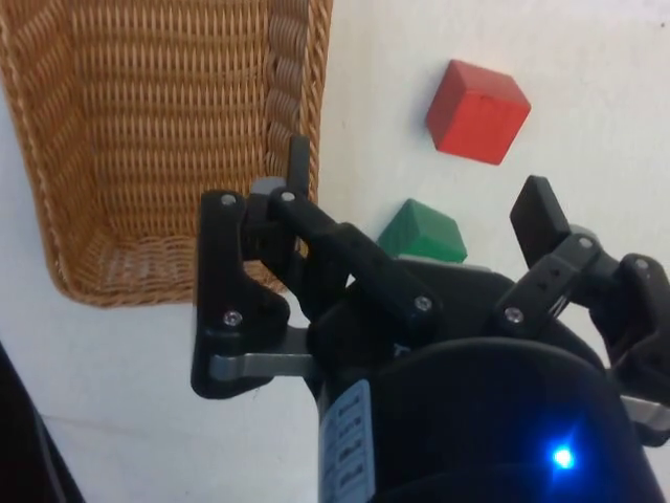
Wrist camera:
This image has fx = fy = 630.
If this shot were displayed unmirrored, unlike a selfie preview, is the basket weave on the left or right of the green cube at <420, 231>?
left
Quick one: tapping the basket weave to move it farther from the red cube at <479, 109>. right or left side, as seen in the image?
right
